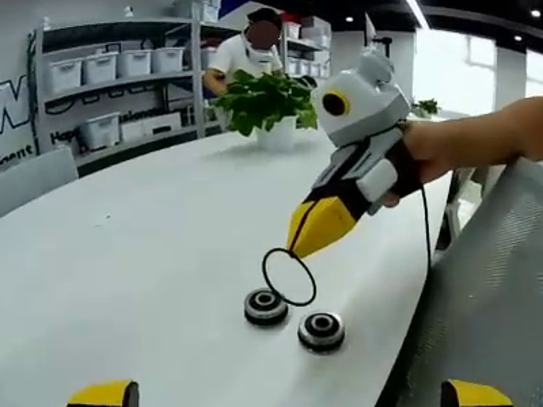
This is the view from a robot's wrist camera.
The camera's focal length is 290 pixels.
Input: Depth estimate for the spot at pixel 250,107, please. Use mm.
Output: 950
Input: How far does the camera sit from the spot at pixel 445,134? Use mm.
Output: 240
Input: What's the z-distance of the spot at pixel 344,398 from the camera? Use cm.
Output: 18
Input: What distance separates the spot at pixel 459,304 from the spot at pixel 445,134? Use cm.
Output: 17
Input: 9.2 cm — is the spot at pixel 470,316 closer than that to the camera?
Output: nope
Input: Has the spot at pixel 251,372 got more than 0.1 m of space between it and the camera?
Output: yep
